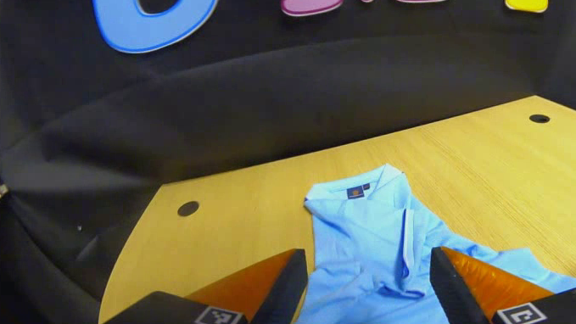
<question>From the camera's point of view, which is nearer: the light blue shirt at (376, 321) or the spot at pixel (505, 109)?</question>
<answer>The light blue shirt at (376, 321) is closer to the camera.</answer>
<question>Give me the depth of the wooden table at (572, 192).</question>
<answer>Maybe 9.6 inches.</answer>
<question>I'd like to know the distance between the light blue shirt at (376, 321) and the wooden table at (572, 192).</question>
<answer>approx 14.4 inches</answer>
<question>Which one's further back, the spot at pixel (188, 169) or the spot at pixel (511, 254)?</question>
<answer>The spot at pixel (188, 169), by depth.</answer>
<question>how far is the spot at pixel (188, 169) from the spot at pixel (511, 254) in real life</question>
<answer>Approximately 25.5 inches.</answer>
